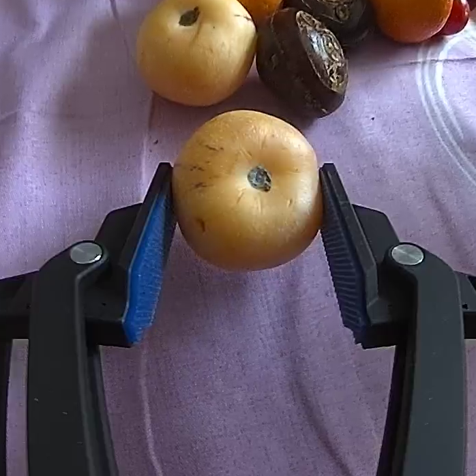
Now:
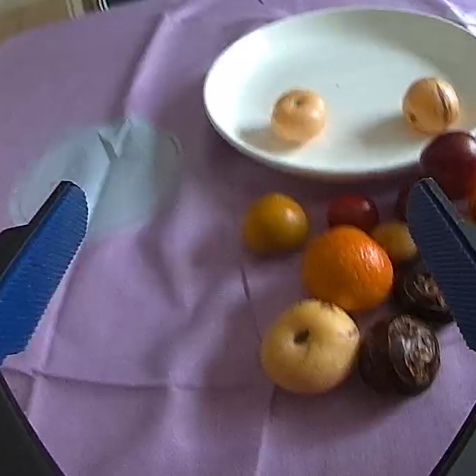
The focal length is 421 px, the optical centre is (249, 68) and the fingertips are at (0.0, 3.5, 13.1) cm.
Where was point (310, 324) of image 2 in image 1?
[200, 2]
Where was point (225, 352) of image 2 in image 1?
[89, 74]
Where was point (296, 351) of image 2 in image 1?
[184, 32]
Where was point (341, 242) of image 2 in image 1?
out of view
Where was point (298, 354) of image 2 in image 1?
[186, 35]
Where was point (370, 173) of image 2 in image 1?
out of view
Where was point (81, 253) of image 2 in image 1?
out of view
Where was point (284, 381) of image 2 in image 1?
[166, 82]
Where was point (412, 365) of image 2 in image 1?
[324, 62]
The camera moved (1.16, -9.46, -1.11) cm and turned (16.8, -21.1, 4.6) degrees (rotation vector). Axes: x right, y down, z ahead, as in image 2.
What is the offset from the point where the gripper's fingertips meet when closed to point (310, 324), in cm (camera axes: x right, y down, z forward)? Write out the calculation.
Same point in image 1: (200, 2)
Lens distortion: too large to triangulate
Estimated depth ≈ 16.1 cm
Right of the camera ≈ 2.7 cm
Down from the camera ≈ 11.4 cm
Offset = (right, down, depth) − fingertips = (2.7, 11.4, 16.1) − (0.0, 3.5, 13.1) = (2.7, 7.9, 3.0) cm
Between the fingers? no
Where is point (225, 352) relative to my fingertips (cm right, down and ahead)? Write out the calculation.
Same point in image 1: (89, 74)
Lens distortion: too large to triangulate
Estimated depth ≈ 18.5 cm
Right of the camera ≈ -1.3 cm
Down from the camera ≈ 14.9 cm
Offset = (right, down, depth) − fingertips = (-1.3, 14.9, 18.5) − (0.0, 3.5, 13.1) = (-1.3, 11.4, 5.4) cm
Between the fingers? no
